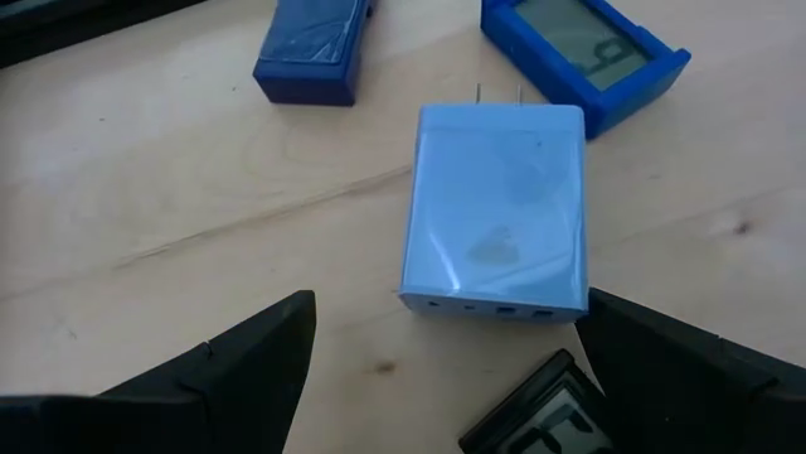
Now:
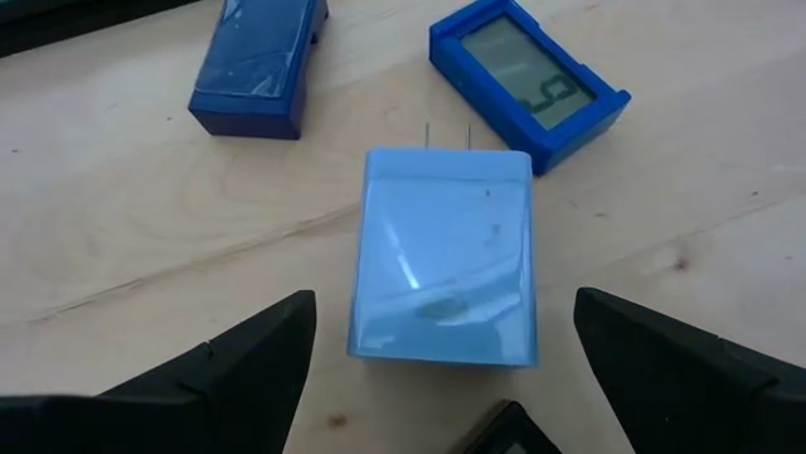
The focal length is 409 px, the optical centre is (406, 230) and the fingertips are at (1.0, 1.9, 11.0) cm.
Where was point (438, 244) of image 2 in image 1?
[490, 190]
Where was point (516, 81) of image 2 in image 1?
[570, 44]
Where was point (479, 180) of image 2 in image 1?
[530, 132]
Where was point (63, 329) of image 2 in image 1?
[138, 275]
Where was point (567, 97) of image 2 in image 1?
[622, 60]
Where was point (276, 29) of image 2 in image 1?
[334, 2]
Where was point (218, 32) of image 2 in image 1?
[281, 5]
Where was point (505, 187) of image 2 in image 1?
[557, 138]
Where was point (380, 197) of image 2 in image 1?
[432, 148]
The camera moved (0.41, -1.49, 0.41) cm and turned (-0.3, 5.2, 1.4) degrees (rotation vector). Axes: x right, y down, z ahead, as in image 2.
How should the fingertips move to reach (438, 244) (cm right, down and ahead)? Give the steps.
In image 1: (490, 190)
Lens distortion: small
Without the rotation = (490, 190) rotated by (0.3, -5.2, -1.4) degrees = (451, 187)
Shift in y = 187 − 244 = -57 px
Pixels from centre = 187 − 230 = -43 px
Depth = (focal length × move down − pixels from centre × move ahead) / shift = (409 × (-1.49) − (-43) × 0.41) / (-57) = (-609.41 − (-17.63)) / (-57) = -591.78 / (-57) = 10.4 cm
Right of the camera = (x − centre x) × depth / focal length = (438 − 406) × 10.4 / 409 = 0.8 cm
Down from the camera = (y − centre y) × depth / focal length = (244 − 230) × 10.4 / 409 = 0.4 cm
From the fingertips = (right, down, depth) − fingertips = (0.8, 0.4, 10.4) − (1.0, 1.9, 11.0) = (-0.2, -1.5, -0.6) cm
Between the fingers? maybe
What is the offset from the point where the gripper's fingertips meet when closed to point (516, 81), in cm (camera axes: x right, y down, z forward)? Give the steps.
In image 1: (570, 44)
Lens distortion: small
Without the rotation = (570, 44) rotated by (0.3, -5.2, -1.4) degrees = (524, 44)
Shift in y = 44 − 81 = -37 px
Pixels from centre = 44 − 230 = -186 px
Depth = (focal length × move down − pixels from centre × move ahead) / shift = (409 × (-1.49) − (-186) × 0.41) / (-37) = (-609.41 − (-76.26)) / (-37) = -533.15 / (-37) = 14.4 cm
Right of the camera = (x − centre x) × depth / focal length = (516 − 406) × 14.4 / 409 = 3.9 cm
Down from the camera = (y − centre y) × depth / focal length = (81 − 230) × 14.4 / 409 = -5.2 cm
From the fingertips = (right, down, depth) − fingertips = (3.9, -5.2, 14.4) − (1.0, 1.9, 11.0) = (2.9, -7.1, 3.4) cm
Between the fingers? no
